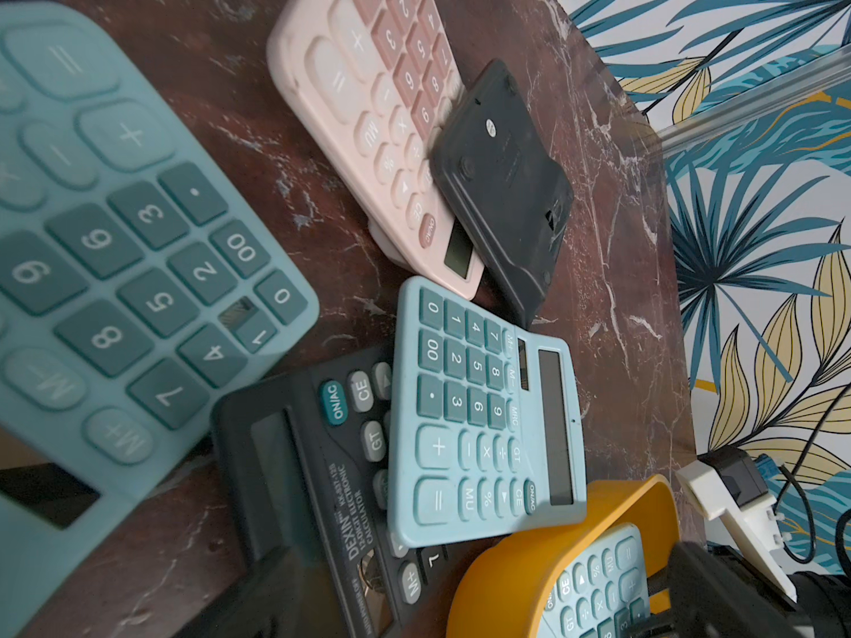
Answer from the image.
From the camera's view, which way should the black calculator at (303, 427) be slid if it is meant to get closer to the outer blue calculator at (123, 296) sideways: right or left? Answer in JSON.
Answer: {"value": "left"}
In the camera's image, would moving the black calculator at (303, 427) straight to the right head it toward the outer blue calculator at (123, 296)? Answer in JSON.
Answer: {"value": "no"}
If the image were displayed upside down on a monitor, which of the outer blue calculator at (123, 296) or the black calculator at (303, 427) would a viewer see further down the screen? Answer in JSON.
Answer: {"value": "the outer blue calculator"}
